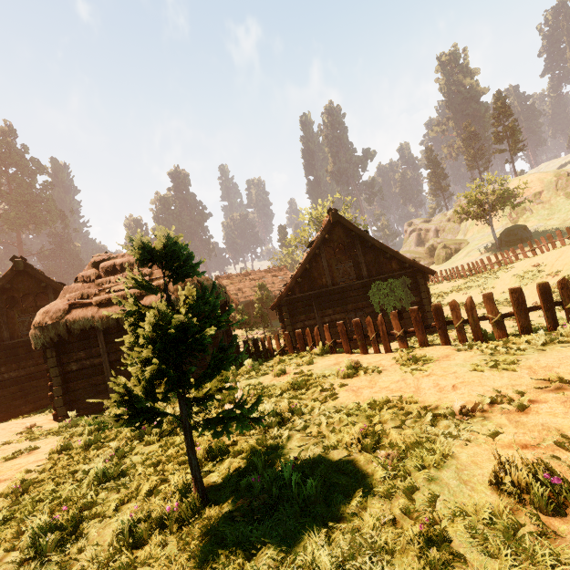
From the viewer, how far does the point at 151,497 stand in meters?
3.98

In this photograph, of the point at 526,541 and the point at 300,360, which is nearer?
the point at 526,541

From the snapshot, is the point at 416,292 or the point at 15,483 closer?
the point at 15,483

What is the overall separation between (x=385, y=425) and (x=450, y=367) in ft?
9.19

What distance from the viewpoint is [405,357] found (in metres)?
7.34

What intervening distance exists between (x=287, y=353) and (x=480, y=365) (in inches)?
300

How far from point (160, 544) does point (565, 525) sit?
3902 mm

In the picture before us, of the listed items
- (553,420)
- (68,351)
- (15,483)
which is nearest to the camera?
(553,420)

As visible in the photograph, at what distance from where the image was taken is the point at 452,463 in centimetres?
348

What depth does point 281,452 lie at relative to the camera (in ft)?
14.8

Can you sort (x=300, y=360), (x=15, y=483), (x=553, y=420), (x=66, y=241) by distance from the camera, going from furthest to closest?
1. (x=66, y=241)
2. (x=300, y=360)
3. (x=15, y=483)
4. (x=553, y=420)

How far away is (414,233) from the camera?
68641 mm

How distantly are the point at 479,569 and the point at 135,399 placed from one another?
336 cm

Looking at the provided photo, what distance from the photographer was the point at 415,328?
28.8ft

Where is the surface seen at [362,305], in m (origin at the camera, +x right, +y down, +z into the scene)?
(4.36, 1.20, 16.36)

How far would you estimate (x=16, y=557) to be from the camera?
3.55 meters

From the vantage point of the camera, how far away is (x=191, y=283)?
38.1 feet

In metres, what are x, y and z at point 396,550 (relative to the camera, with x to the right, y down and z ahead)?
(0.98, 2.34, 2.55)

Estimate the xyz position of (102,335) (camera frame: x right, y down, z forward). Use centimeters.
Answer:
(-709, 196, 1139)

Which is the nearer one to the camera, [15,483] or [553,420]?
[553,420]

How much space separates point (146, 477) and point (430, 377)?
559cm

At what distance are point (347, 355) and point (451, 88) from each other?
9664 centimetres

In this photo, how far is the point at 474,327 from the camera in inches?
315
